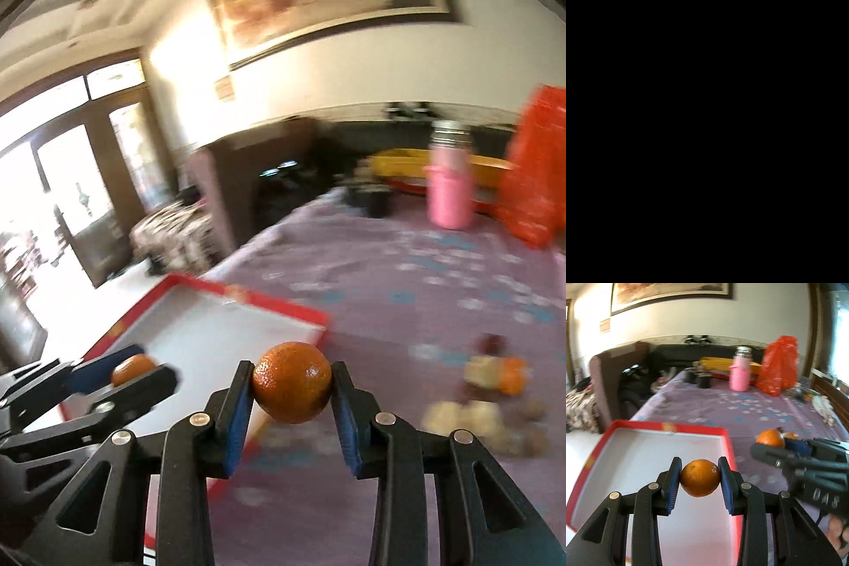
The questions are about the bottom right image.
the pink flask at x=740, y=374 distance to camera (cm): 49.3
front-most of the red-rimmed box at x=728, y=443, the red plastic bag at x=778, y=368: red-rimmed box
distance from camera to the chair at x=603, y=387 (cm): 95.8
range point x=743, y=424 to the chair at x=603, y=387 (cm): 127.8
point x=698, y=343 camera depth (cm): 151.5
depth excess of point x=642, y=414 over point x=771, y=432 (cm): 19.7
